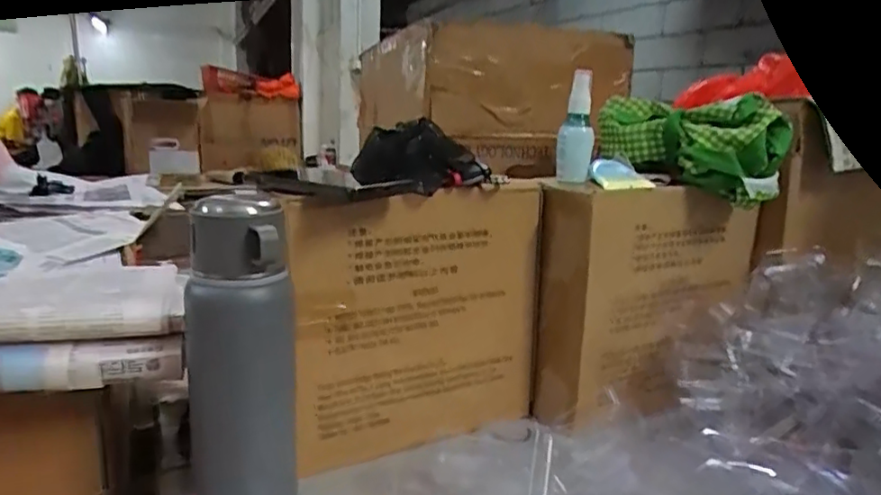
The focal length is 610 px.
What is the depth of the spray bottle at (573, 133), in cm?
65.2
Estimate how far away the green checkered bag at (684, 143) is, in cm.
68.4
